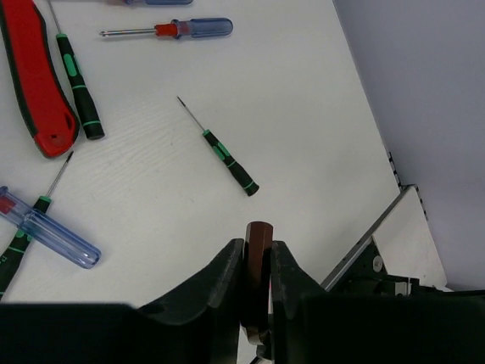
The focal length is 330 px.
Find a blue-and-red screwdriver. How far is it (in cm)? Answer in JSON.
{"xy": [197, 27], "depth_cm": 37.9}
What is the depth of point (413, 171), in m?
0.680
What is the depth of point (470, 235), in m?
0.674
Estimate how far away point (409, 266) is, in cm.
67.3
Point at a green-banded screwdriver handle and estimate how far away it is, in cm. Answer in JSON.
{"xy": [89, 118], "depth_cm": 30.6}
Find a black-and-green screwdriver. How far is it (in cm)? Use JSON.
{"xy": [12, 258], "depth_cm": 26.9}
